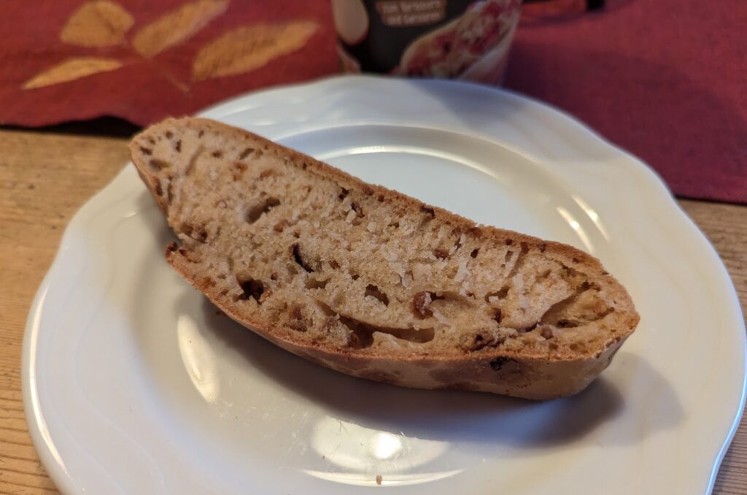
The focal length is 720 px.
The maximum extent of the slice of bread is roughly 13.5 centimetres.
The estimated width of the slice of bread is 4.8 centimetres.
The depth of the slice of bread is 18.9 centimetres.
